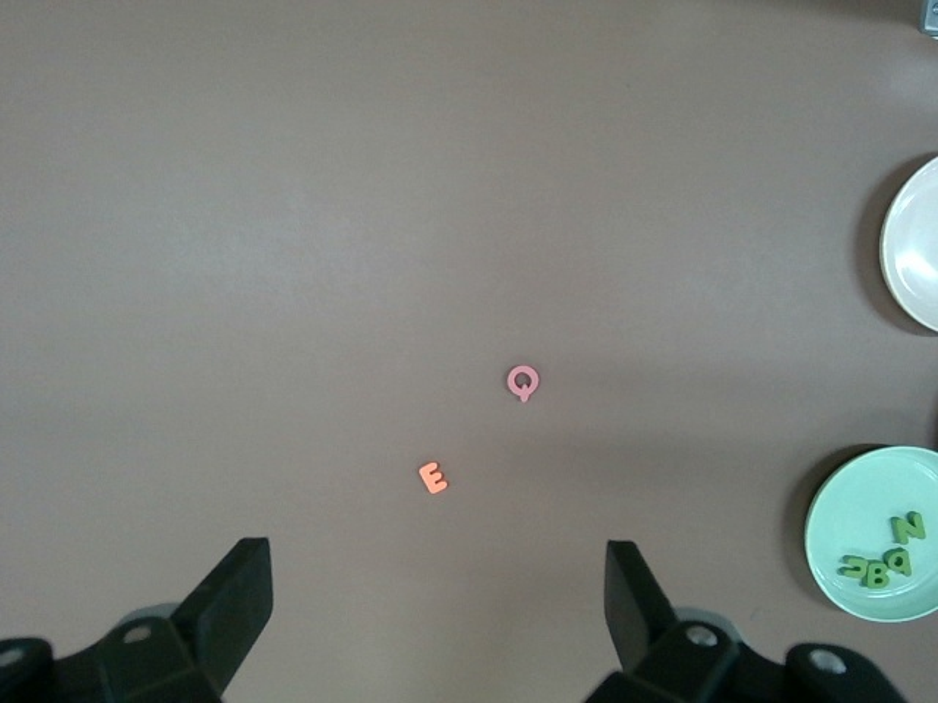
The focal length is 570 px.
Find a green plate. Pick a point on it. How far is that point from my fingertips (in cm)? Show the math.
Where the fingertips would meet: pixel (438, 572), depth ~ 16.4 cm
Green plate: pixel (890, 482), depth ~ 63.2 cm
Ahead = object depth - fingertip depth = 63.2 - 16.4 = 46.8 cm
Right of the fingertips ~ 47.8 cm
Down from the fingertips ~ 7.8 cm
Distance = sqrt(ahead**2 + right**2 + down**2) = sqrt(46.8**2 + 47.8**2 + 7.8**2) = 67.3 cm
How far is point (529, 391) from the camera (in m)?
0.611
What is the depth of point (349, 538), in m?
0.631
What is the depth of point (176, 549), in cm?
62.9
